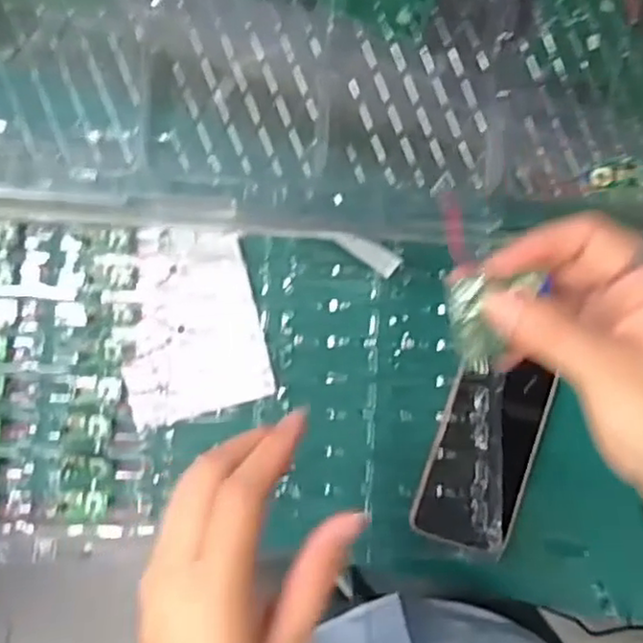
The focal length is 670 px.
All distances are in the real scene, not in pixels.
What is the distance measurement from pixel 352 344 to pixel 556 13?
0.874 feet

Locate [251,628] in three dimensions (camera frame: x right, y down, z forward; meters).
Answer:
(-0.024, 0.112, 0.258)

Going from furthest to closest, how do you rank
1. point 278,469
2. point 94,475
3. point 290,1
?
point 94,475
point 290,1
point 278,469

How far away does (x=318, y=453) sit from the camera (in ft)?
1.66

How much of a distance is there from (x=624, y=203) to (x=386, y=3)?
6.92 inches

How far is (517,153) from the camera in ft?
1.19

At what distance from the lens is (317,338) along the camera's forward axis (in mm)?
509

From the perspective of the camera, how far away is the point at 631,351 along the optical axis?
9.00 inches

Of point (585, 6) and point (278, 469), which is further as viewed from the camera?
point (585, 6)

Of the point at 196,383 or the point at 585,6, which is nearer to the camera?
the point at 585,6

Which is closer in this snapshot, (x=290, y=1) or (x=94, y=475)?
(x=290, y=1)

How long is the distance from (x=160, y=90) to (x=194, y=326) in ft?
0.65

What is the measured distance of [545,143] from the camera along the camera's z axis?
365 mm

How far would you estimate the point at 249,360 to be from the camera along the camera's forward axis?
515mm

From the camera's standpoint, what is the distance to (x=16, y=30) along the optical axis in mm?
365

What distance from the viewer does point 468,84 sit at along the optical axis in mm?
364

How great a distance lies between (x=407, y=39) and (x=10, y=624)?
1.25 m

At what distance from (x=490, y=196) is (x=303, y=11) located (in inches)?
5.76

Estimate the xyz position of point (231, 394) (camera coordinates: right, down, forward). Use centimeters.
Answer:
(-6.5, 5.2, 51.5)

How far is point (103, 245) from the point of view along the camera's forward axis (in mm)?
510

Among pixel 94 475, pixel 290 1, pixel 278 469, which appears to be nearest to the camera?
pixel 278 469

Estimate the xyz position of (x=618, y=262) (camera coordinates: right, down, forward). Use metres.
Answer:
(0.112, -0.023, 0.240)

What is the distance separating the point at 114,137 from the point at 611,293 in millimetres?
263
